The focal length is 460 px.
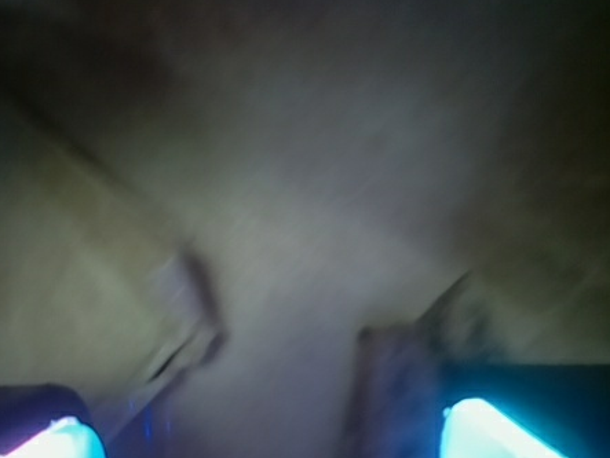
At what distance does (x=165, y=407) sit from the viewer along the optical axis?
79 millimetres

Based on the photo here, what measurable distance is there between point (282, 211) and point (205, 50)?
30 mm

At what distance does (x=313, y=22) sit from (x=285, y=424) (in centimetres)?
6.5

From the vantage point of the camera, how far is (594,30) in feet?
0.166

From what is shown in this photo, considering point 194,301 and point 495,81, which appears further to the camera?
point 194,301

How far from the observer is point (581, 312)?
7.6cm

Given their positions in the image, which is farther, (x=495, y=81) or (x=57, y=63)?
(x=57, y=63)

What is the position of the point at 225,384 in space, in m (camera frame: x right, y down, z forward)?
(-0.014, 0.028, 0.080)

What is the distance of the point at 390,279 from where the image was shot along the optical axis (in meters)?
0.081

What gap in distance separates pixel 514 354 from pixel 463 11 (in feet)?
0.177

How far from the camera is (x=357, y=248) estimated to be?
0.268ft

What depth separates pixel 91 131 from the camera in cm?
8.5

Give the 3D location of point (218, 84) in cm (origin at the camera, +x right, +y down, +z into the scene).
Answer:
(-1.5, -2.5, 7.8)

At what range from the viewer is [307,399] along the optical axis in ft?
0.261

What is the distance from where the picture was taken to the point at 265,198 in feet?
0.272

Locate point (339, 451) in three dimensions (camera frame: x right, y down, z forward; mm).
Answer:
(6, 39, 78)

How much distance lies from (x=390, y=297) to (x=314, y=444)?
0.029 meters

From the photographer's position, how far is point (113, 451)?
0.078 meters

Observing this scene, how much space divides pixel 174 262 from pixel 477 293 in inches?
2.10

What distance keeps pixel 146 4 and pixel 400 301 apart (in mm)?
65

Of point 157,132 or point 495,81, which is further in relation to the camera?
point 157,132
